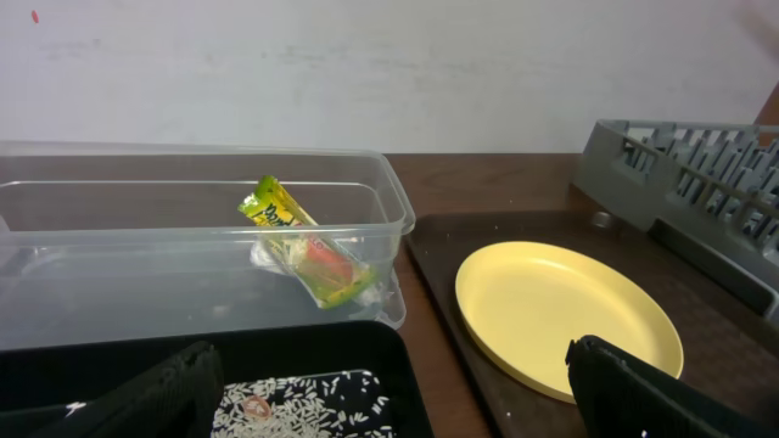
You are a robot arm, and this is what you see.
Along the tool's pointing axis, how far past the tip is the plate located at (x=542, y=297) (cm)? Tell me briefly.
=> Close to 22.9 centimetres.
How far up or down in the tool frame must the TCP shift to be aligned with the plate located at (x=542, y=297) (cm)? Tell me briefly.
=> Shift 15.5 centimetres down.
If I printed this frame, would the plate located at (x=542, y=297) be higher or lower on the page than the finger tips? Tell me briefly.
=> The plate located at (x=542, y=297) is higher in the frame.
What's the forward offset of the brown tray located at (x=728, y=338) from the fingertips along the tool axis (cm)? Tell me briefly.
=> The brown tray located at (x=728, y=338) is 19.9 centimetres ahead.
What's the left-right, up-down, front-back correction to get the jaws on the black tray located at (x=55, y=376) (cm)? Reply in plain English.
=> 19.6 centimetres to the left, 11.1 centimetres down and 9.3 centimetres forward to reach the black tray located at (x=55, y=376).
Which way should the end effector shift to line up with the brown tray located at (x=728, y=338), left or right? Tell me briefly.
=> Looks like right.
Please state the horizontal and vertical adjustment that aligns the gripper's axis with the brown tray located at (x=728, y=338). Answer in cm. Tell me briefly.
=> Shift 30.2 centimetres to the right and 17.9 centimetres down.
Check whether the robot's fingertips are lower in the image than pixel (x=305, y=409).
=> No.
